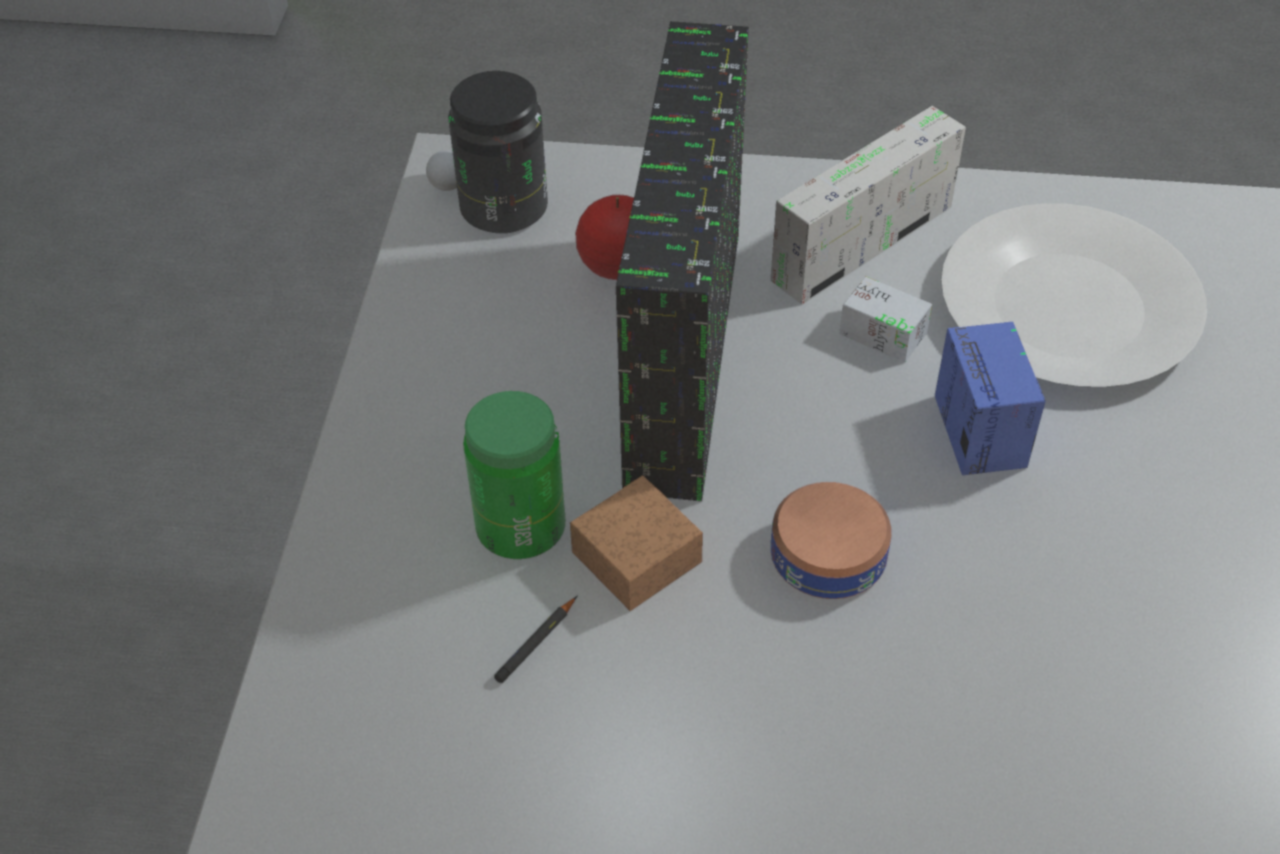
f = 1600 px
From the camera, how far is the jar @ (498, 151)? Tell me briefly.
About 1.32 m.
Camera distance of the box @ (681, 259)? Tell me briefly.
Around 1.05 m.
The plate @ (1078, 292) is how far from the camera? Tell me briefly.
Estimated at 1.33 m.
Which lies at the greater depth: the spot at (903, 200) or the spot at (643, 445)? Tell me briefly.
Looks like the spot at (903, 200).
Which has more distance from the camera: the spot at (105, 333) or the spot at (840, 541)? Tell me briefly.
The spot at (105, 333) sits farther back.
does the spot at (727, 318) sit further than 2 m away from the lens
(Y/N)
N
